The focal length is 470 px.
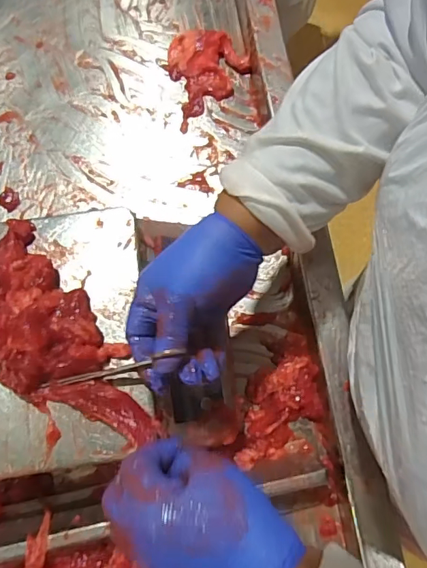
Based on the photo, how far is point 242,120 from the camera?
0.61m

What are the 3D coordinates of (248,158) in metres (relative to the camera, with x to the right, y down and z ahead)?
(0.027, -0.099, 0.367)

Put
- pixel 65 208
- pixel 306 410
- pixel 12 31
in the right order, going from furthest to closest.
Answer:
pixel 12 31 → pixel 65 208 → pixel 306 410

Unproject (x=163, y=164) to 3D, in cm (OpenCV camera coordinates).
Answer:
(-6.3, -15.3, 59.4)

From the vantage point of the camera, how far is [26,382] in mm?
391

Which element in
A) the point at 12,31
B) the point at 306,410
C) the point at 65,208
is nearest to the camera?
the point at 306,410

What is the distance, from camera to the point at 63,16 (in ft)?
2.16

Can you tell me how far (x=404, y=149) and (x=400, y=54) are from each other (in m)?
0.10

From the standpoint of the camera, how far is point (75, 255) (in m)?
0.44

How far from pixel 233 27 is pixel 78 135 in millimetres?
263

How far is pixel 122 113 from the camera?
0.62 m

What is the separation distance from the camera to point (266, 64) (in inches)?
23.10

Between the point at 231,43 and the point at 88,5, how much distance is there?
21.5 centimetres

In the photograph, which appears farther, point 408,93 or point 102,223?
point 102,223

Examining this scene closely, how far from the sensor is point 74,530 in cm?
44.2

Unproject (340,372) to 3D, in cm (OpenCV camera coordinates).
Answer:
(13.1, 9.1, 48.8)

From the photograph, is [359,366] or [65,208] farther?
[65,208]

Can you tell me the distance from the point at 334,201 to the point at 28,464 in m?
0.33

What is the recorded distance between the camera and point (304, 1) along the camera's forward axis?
4.009 ft

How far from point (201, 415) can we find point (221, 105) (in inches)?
15.55

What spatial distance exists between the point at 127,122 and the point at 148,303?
0.33 metres

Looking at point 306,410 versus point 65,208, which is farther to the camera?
point 65,208

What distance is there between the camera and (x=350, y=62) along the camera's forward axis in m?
0.33
